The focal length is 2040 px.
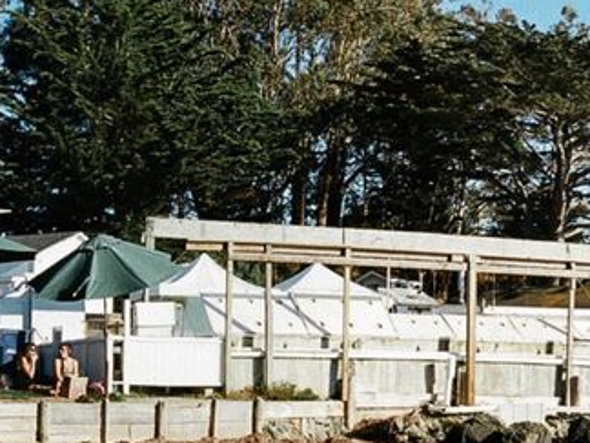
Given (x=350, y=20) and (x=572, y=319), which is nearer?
(x=572, y=319)

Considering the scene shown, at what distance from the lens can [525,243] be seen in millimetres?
36726

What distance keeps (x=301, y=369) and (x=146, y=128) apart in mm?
24148

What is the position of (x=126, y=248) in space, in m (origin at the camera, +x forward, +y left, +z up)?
(32.14, 2.63, -0.43)

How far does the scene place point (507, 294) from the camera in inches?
2107

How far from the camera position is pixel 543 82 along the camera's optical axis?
174 ft

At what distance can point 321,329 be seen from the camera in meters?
32.4

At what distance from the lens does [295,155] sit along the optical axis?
5775 centimetres

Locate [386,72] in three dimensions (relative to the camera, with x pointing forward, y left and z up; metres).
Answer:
(56.14, -2.54, 4.12)

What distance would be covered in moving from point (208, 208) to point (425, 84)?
7.05 m

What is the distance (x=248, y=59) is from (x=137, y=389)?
101 ft

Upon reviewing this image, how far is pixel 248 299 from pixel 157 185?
71.0 ft

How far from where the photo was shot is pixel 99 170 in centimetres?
5402

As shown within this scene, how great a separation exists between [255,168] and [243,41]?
866 centimetres

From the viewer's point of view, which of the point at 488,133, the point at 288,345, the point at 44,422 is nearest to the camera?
the point at 44,422

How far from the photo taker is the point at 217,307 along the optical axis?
31622 millimetres

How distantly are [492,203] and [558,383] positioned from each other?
22.2 metres

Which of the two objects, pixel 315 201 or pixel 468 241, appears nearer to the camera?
pixel 468 241

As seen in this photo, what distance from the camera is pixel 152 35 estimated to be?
185 feet

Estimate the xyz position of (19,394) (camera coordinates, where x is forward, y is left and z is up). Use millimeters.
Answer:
(28546, 3808, -2394)

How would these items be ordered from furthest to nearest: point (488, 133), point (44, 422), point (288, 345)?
1. point (488, 133)
2. point (288, 345)
3. point (44, 422)

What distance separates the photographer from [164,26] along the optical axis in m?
56.7

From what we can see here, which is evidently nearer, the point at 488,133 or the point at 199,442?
the point at 199,442
